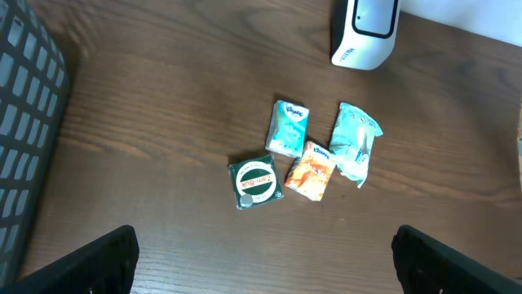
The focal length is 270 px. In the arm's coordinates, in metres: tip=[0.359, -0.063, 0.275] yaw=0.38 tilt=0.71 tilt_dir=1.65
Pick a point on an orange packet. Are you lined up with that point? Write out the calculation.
Orange packet: at (312, 168)
Going straight down, the gripper lands at: (211, 215)
Gap right in the image ≈ 0.135 m
Gap up in the image ≈ 0.066 m
Image right, in the arm's axes = (cos(yaw), sin(yaw)) = (cos(0.38), sin(0.38)) = (0.929, 0.371)
Image up, in the arm's axes = (-sin(yaw), cos(yaw)) = (-0.371, 0.929)
Move = gap right · image right + gap up · image up = 0.135 · (0.929, 0.371) + 0.066 · (-0.371, 0.929) = (0.101, 0.111) m
Target = tip + move = (0.359, -0.063) + (0.101, 0.111) = (0.460, 0.048) m
Length of the move = √(0.101² + 0.111²) = 0.150 m
Lined up (within 0.02 m)? 0.150 ≥ 0.02, so no
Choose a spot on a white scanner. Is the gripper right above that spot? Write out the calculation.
White scanner: at (364, 19)
Going straight down, the gripper lands at: (211, 215)
Gap right in the image ≈ 0.210 m
Gap up in the image ≈ 0.291 m
Image right, in the arm's axes = (cos(yaw), sin(yaw)) = (cos(0.38), sin(0.38)) = (0.929, 0.371)
Image up, in the arm's axes = (-sin(yaw), cos(yaw)) = (-0.371, 0.929)
Move = gap right · image right + gap up · image up = 0.210 · (0.929, 0.371) + 0.291 · (-0.371, 0.929) = (0.087, 0.348) m
Target = tip + move = (0.359, -0.063) + (0.087, 0.348) = (0.446, 0.285) m
Length of the move = √(0.087² + 0.348²) = 0.359 m
Lined up (within 0.02 m)? 0.359 ≥ 0.02, so no
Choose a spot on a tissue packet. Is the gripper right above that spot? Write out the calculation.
Tissue packet: at (356, 130)
Going straight down, the gripper lands at: (211, 215)
Gap right in the image ≈ 0.205 m
Gap up in the image ≈ 0.126 m
Image right, in the arm's axes = (cos(yaw), sin(yaw)) = (cos(0.38), sin(0.38)) = (0.929, 0.371)
Image up, in the arm's axes = (-sin(yaw), cos(yaw)) = (-0.371, 0.929)
Move = gap right · image right + gap up · image up = 0.205 · (0.929, 0.371) + 0.126 · (-0.371, 0.929) = (0.144, 0.193) m
Target = tip + move = (0.359, -0.063) + (0.144, 0.193) = (0.503, 0.130) m
Length of the move = √(0.144² + 0.193²) = 0.241 m
Lined up (within 0.02 m)? 0.241 ≥ 0.02, so no
